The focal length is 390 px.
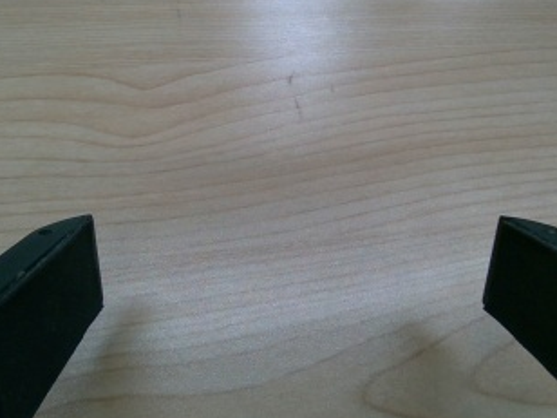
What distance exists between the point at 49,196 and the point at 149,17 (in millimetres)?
101

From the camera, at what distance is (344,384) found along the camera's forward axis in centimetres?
10.1

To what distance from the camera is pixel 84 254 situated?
3.06 inches

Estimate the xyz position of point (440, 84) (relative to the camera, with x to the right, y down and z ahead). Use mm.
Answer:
(67, -52, 165)

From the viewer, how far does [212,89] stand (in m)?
0.154

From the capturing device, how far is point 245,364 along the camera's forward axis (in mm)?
101

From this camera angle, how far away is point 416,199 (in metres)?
0.133

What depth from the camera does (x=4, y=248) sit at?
111mm

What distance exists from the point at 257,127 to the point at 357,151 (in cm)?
3.7

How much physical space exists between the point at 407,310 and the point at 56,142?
128 millimetres

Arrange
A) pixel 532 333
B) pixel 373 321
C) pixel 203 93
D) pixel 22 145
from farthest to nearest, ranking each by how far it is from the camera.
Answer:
pixel 203 93 → pixel 22 145 → pixel 373 321 → pixel 532 333

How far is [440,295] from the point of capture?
0.379 feet

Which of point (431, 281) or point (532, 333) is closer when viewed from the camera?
point (532, 333)

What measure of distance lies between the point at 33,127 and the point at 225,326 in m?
0.101

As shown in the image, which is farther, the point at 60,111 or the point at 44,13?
the point at 44,13

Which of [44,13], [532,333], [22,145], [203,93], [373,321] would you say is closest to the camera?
[532,333]

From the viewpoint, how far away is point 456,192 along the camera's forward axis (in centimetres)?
13.6

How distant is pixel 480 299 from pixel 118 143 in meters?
0.126

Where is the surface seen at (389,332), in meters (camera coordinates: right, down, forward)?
(0.030, 0.033, 0.109)

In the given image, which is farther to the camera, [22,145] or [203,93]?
[203,93]

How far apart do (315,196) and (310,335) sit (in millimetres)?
45

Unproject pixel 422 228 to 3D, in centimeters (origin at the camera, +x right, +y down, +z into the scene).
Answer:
(4.5, 0.6, 12.7)

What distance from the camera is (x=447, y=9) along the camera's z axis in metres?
0.196
